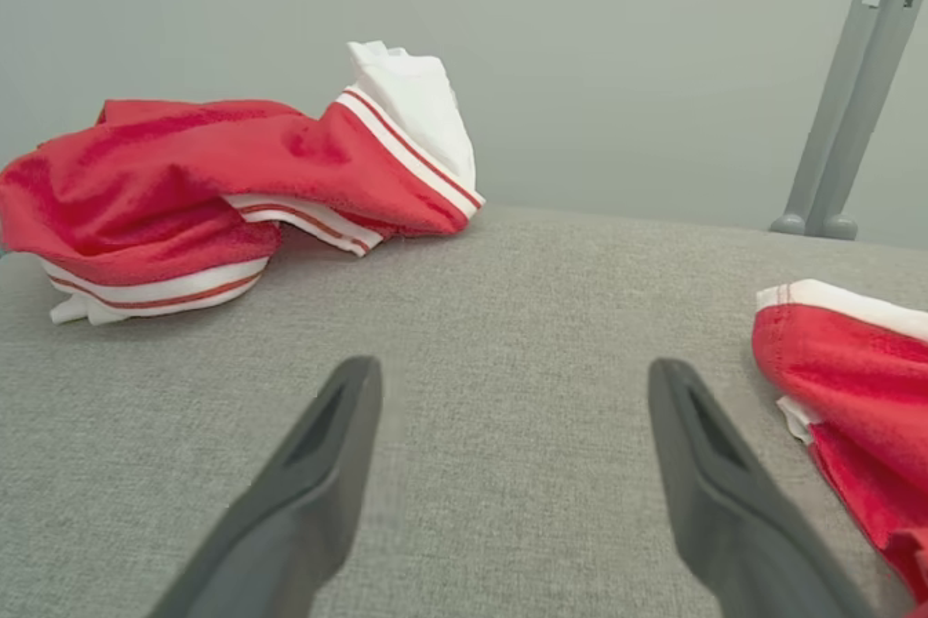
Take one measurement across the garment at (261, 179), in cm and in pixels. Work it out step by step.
Actual size: about 23.2 cm
Edges: (4, 241), (465, 131)
Size in the image = sqrt((465 - 4)^2 + (241 - 131)^2) = 474 px
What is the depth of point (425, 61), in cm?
40.8
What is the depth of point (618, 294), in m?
0.326
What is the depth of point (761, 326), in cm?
27.7
